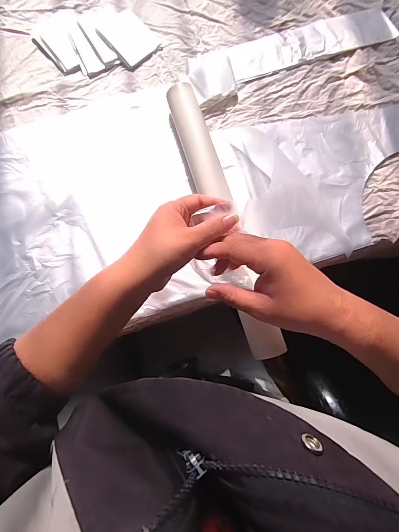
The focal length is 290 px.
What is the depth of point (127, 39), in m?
0.430
